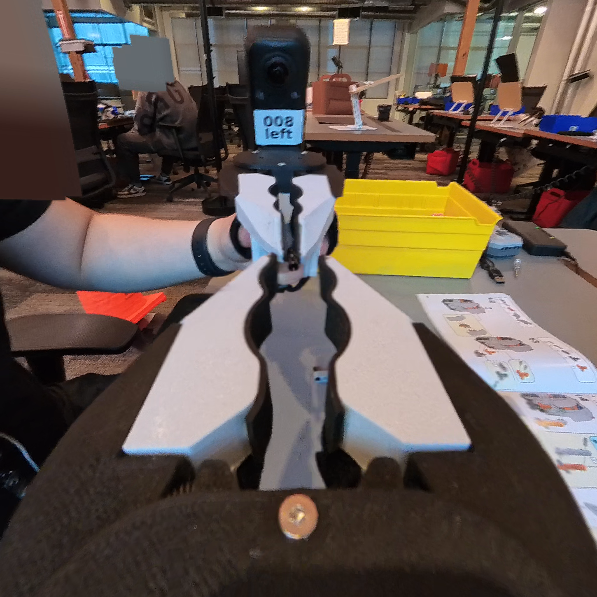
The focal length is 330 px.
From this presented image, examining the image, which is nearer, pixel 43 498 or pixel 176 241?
pixel 43 498

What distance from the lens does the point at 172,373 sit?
80 millimetres

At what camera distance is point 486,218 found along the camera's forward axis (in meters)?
0.47

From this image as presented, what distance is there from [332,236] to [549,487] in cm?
20.3

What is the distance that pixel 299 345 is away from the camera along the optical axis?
37.9cm

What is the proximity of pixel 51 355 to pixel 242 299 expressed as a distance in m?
0.54

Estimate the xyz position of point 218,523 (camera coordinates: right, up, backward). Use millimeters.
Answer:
(-12, -33, -51)

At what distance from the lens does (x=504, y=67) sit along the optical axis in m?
2.79

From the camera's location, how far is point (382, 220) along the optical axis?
1.502ft

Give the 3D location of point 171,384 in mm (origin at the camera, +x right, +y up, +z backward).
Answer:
(-29, -19, -78)

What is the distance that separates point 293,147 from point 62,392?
17.73 inches

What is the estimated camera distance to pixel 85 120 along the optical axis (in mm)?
2067

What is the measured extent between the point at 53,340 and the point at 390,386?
58.9 centimetres

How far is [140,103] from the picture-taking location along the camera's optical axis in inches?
102.40

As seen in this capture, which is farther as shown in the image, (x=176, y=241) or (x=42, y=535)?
(x=176, y=241)

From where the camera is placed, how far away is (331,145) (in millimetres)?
1594

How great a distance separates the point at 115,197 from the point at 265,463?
3.28 metres

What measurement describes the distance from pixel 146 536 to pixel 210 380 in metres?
0.03

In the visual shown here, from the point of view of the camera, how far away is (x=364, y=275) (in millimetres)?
521

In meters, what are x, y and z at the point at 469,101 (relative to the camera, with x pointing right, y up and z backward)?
(2.142, 2.468, -3.982)
